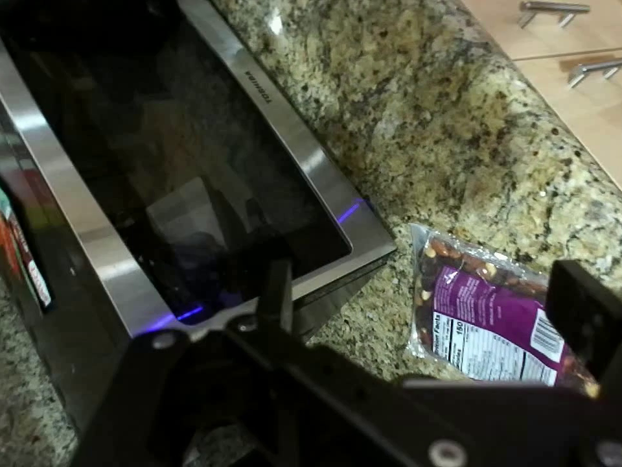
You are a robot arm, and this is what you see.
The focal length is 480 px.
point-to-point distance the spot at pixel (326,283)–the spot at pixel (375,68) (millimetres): 218
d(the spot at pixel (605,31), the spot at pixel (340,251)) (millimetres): 638
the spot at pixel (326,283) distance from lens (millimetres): 405
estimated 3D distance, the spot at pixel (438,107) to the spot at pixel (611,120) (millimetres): 249
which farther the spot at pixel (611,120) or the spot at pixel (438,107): spot at pixel (611,120)
